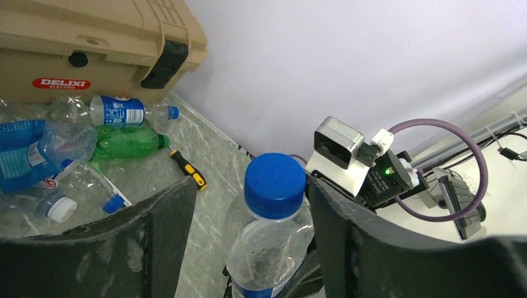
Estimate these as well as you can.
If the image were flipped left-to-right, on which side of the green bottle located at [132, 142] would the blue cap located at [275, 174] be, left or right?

Left.

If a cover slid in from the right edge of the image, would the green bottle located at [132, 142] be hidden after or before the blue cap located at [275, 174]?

After.

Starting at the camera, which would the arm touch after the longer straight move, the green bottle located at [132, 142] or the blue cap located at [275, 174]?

The green bottle.

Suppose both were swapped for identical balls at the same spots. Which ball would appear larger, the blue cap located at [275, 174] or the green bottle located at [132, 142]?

The blue cap.

